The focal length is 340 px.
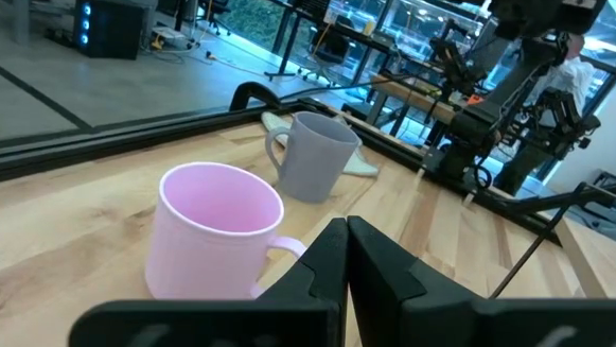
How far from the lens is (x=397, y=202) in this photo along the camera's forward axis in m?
0.558

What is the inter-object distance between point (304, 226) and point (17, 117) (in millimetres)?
2076

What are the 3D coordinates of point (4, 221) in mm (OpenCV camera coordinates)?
(-234, 37, 267)

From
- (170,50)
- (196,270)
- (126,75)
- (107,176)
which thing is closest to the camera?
(196,270)

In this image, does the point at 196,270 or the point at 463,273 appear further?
the point at 463,273

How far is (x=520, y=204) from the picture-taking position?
67.8 centimetres

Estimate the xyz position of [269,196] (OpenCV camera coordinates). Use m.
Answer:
(-0.029, 0.018, 0.267)

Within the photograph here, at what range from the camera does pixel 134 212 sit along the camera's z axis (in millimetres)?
325

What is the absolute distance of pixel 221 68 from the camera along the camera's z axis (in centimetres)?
391.9

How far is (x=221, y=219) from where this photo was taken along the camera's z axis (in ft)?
0.924

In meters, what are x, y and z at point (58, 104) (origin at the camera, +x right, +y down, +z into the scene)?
(-1.470, -0.407, 2.028)

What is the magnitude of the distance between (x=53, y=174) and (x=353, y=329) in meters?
0.316

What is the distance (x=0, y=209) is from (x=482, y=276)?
523mm

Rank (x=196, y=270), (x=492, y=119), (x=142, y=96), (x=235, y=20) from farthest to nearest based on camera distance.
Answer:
1. (x=235, y=20)
2. (x=142, y=96)
3. (x=492, y=119)
4. (x=196, y=270)

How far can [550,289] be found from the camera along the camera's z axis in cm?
48.7

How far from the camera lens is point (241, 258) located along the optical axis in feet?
0.721

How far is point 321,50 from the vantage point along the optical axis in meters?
4.037

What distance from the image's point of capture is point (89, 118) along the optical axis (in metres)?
2.035

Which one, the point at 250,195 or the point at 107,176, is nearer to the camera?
the point at 250,195

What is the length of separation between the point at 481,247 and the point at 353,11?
366.5 cm

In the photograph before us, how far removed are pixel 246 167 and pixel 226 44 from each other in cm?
480.0

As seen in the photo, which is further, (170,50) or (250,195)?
(170,50)

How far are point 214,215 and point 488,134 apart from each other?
55.8 centimetres
